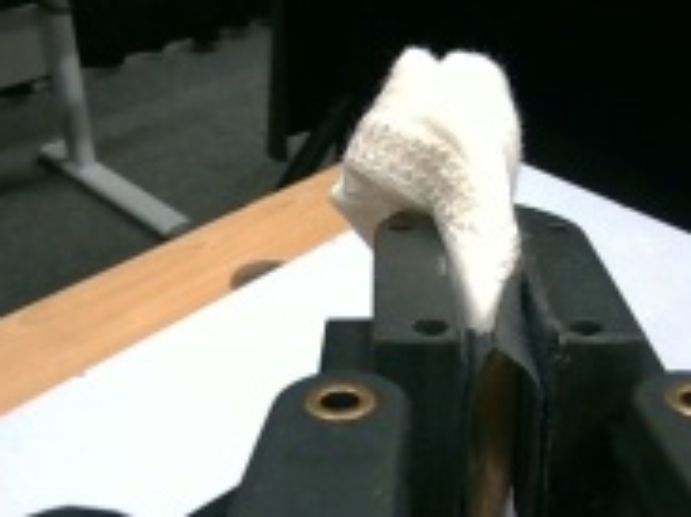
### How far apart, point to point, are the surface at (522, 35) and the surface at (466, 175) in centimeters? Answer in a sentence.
Between the surface at (522, 35) and the surface at (466, 175), the distance is 117.4 cm.

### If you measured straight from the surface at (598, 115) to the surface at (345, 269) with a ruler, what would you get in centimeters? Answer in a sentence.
Going straight from the surface at (598, 115) to the surface at (345, 269) covers 68.3 cm.

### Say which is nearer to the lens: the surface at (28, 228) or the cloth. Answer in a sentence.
Of the surface at (28, 228) and the cloth, the camera is closer to the cloth.

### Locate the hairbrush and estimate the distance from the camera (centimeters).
I can't spot any hairbrush.

